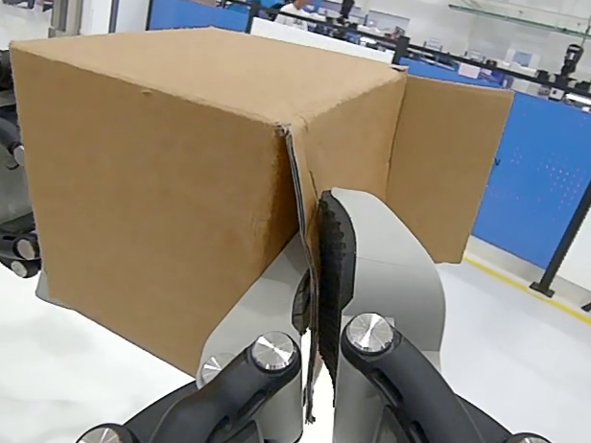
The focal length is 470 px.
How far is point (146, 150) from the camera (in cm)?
11.6
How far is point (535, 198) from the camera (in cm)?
261.4
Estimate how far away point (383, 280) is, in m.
0.094
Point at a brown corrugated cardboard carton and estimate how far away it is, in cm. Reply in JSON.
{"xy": [158, 141], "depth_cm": 11.4}
